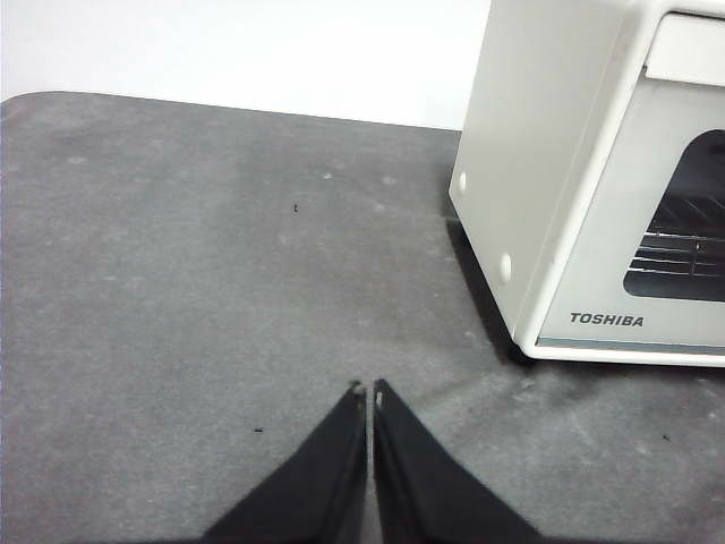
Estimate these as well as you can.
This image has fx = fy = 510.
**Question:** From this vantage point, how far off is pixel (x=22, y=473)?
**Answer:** 22.1 centimeters

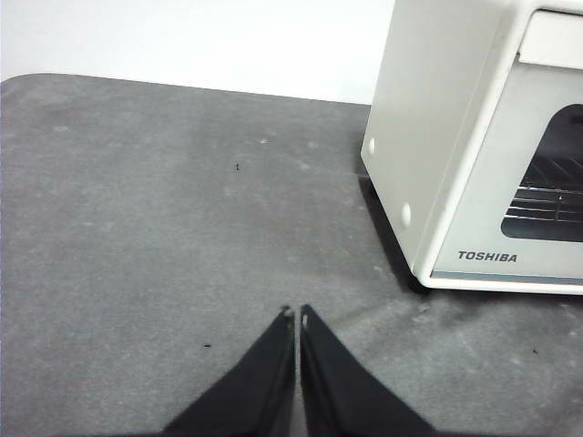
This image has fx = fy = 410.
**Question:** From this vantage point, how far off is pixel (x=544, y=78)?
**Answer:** 20.7 centimeters

